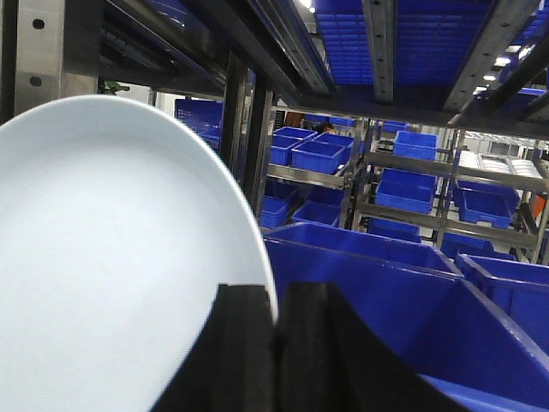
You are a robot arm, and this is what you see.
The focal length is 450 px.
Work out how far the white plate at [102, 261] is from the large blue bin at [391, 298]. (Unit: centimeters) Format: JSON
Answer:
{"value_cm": 57.8}
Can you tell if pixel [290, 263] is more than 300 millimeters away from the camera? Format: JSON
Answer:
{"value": true}
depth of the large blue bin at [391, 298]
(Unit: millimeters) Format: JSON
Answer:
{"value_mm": 692}
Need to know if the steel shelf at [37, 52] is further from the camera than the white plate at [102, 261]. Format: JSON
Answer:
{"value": true}
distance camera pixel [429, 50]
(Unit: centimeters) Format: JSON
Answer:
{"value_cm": 77.1}
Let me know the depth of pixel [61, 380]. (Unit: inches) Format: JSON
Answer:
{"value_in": 7.1}
